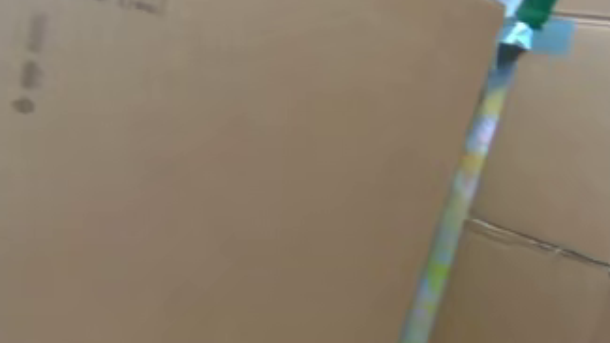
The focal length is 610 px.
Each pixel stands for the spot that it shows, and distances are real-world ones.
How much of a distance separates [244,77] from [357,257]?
32.2 cm

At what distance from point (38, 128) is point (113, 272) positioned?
0.514 ft

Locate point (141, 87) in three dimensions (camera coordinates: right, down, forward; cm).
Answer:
(-14.3, -7.3, 52.5)

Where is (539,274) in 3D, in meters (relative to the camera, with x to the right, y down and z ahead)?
(0.323, 0.144, 0.871)

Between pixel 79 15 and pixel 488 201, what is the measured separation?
660 millimetres

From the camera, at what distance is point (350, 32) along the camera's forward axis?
2.248 feet

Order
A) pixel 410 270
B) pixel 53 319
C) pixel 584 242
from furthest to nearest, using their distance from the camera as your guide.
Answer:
pixel 410 270
pixel 584 242
pixel 53 319

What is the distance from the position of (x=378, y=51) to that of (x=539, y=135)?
0.994 feet

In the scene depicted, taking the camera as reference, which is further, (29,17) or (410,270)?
(410,270)

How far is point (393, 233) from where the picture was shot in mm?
853

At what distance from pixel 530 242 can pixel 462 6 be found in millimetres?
340

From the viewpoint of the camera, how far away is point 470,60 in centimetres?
86.3

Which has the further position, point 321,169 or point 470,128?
point 470,128

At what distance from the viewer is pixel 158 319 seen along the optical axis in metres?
0.605

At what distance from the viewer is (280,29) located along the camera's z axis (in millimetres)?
615

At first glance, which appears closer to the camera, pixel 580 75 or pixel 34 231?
pixel 34 231

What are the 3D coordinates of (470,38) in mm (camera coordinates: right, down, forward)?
(219, -178, 848)

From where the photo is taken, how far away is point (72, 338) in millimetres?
540

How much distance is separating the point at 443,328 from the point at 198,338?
462 millimetres

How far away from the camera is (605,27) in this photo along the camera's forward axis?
837mm

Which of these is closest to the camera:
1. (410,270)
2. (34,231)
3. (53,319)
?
(34,231)

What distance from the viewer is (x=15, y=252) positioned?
48.2 cm

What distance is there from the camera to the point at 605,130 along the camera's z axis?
2.714 ft
